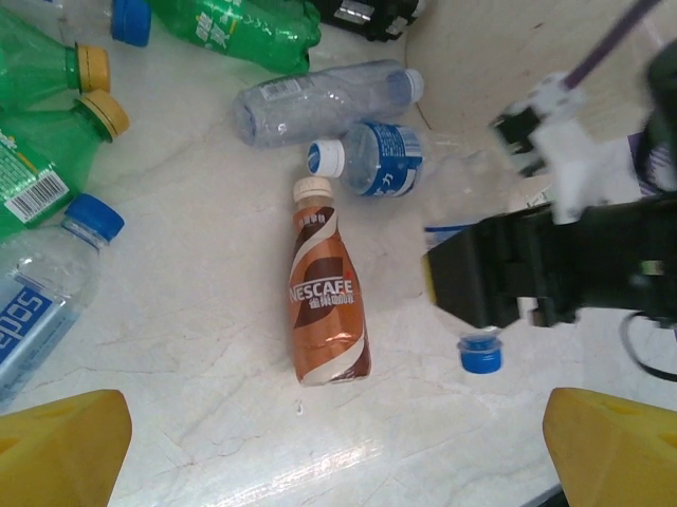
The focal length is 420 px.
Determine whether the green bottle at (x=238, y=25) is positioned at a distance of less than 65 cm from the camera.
yep
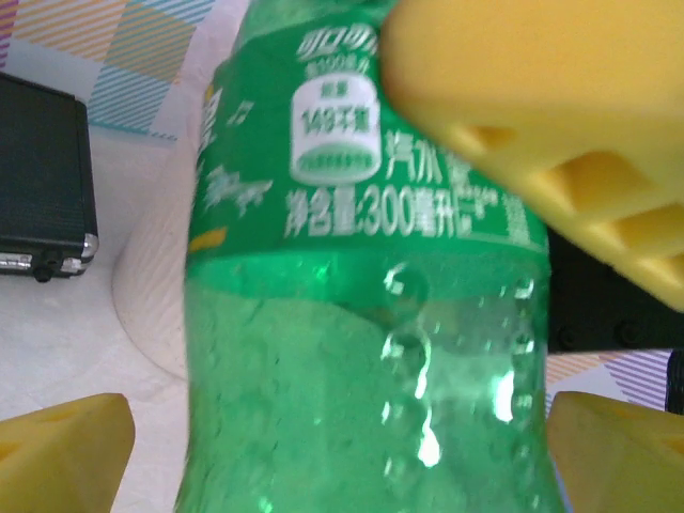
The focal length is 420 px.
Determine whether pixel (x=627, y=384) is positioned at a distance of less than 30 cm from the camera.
nope
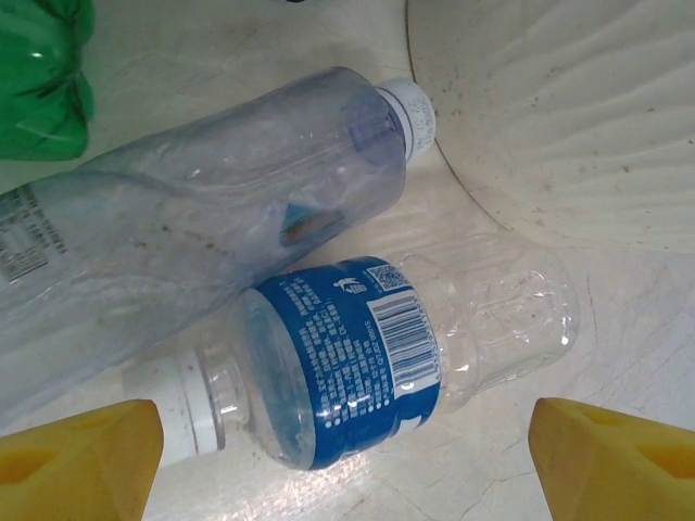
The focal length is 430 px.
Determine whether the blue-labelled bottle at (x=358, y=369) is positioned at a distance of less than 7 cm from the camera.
nope
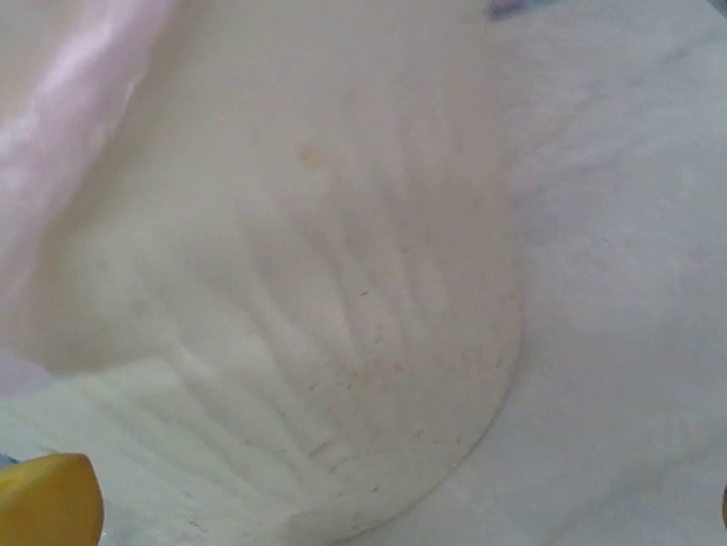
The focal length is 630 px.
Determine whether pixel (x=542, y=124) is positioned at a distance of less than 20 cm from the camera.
nope
